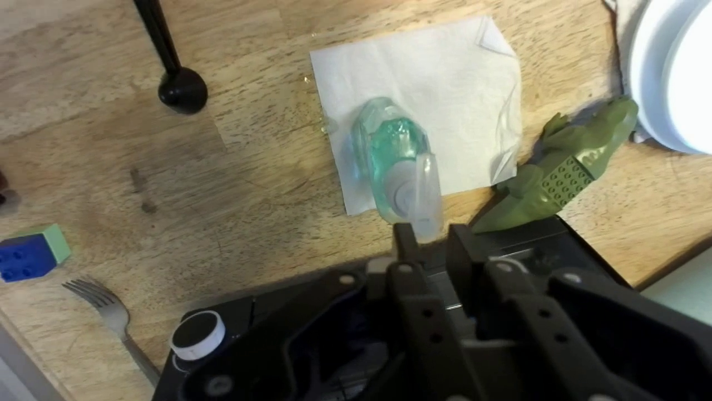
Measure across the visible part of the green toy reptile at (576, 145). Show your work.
Actual size ≈ 12.9 cm
Edge pixels: (511, 228), (614, 98)
Size in pixels = √((614 - 511)² + (228 - 98)²) = 166 px
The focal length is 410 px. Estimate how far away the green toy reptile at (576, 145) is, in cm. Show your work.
Depth = focal length × actual size / size in pixels = 410 × 12.9 / 166 = 31.9 cm
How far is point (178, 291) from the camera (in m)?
0.403
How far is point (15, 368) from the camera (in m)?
1.292
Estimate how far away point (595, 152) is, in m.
0.313
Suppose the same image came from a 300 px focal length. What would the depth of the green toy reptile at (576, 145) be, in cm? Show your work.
Depth = focal length × actual size / size in pixels = 300 × 12.9 / 166 = 23.3 cm
